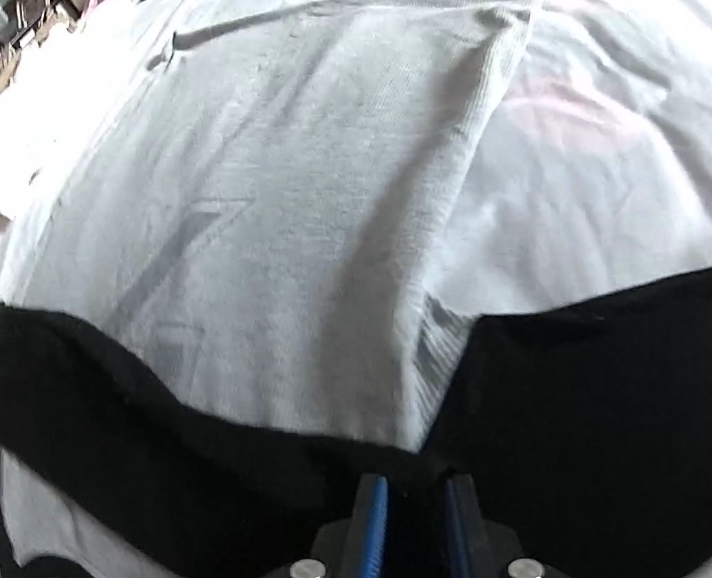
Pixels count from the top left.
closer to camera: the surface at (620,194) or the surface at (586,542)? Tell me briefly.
I'd say the surface at (586,542).

